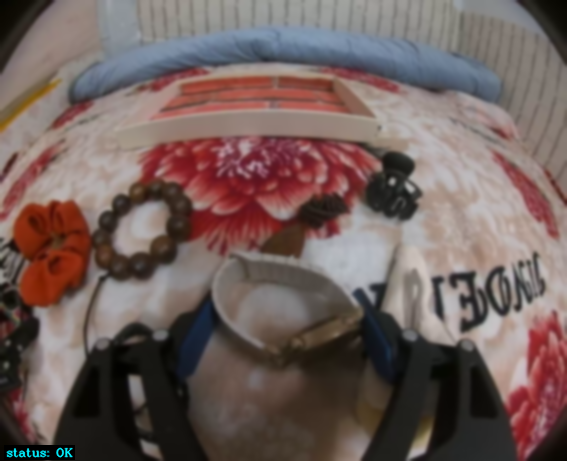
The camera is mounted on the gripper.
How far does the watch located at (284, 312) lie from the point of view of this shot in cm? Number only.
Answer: 11.7
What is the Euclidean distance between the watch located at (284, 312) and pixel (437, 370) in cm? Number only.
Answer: 8.6
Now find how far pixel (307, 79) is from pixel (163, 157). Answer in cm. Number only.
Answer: 32.5
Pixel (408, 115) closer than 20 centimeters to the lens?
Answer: no
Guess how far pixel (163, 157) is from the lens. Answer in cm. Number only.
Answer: 20.3
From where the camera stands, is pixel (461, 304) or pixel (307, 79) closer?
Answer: pixel (461, 304)
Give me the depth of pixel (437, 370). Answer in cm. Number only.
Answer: 5.2
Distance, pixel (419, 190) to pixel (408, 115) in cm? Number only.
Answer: 27.2
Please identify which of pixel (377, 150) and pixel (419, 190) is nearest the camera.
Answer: pixel (419, 190)
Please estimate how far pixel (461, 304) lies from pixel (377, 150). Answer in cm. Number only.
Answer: 19.4
